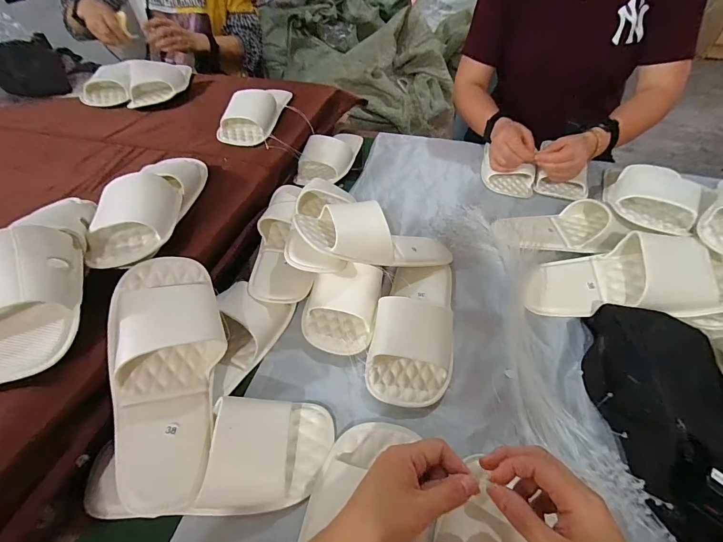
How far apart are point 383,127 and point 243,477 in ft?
4.528

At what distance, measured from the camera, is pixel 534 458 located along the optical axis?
28.5 cm

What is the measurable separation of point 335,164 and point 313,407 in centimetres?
46.9

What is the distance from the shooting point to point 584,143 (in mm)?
667

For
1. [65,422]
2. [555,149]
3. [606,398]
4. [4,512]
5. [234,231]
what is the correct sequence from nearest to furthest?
[4,512] < [65,422] < [606,398] < [234,231] < [555,149]

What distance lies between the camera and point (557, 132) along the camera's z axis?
0.887m

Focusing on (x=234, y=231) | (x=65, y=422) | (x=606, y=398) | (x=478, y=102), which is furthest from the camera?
(x=478, y=102)

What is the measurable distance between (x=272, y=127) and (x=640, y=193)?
24.72 inches

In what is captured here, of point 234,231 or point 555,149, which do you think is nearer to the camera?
point 234,231

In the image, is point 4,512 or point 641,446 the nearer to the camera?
point 4,512

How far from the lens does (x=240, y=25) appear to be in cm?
108.8

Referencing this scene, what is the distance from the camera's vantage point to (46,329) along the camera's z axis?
333 mm

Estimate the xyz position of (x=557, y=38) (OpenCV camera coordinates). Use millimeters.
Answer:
(437, -519, 802)

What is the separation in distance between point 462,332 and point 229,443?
0.312 meters

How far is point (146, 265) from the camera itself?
0.410 metres

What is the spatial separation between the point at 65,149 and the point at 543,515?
99.5 centimetres

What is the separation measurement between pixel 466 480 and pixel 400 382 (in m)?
0.152

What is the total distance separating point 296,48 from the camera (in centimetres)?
187.2

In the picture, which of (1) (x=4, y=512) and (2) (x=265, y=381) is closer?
(1) (x=4, y=512)

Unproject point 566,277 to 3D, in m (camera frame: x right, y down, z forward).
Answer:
(0.300, 0.009, 0.527)

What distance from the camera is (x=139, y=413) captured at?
356 millimetres

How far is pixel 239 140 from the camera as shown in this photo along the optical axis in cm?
64.8

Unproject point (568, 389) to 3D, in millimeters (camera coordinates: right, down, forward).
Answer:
(247, 141, 427)
